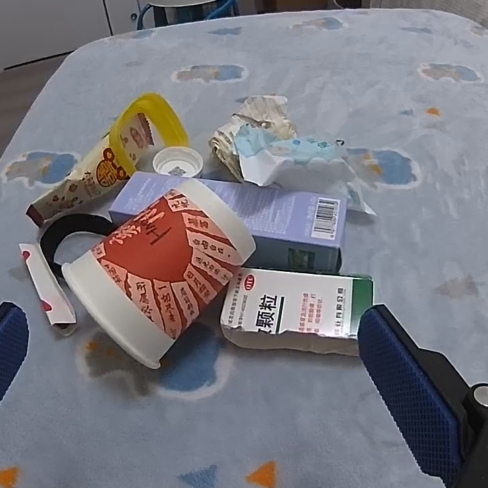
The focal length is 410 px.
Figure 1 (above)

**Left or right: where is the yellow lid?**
left

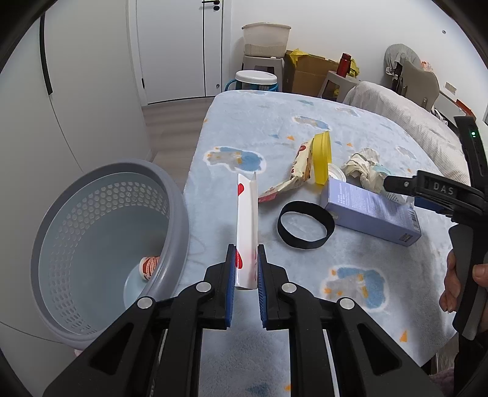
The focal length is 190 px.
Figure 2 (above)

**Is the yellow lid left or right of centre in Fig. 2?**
right

